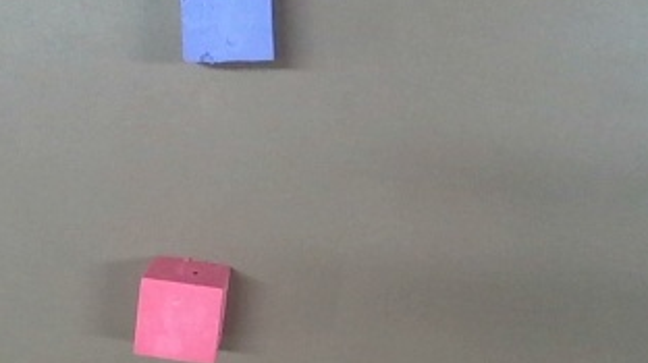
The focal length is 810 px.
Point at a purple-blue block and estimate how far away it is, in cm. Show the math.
Position in the image: (227, 7)
Edge pixels: (183, 21), (270, 16)
Size in the image = sqrt((270 - 183)^2 + (21 - 16)^2) = 87 px
True size: about 5.9 cm
Distance from the camera = focal length * true size / size in the image = 810 * 5.9 / 87 = 54.9 cm
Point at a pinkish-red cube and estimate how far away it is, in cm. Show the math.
Position in the image: (181, 297)
Edge pixels: (173, 358), (188, 259)
Size in the image = sqrt((188 - 173)^2 + (358 - 259)^2) = 100 px
True size: about 7.6 cm
Distance from the camera = focal length * true size / size in the image = 810 * 7.6 / 100 = 61.6 cm
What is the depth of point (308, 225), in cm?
62.9
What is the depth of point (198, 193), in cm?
62.6
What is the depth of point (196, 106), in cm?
61.6
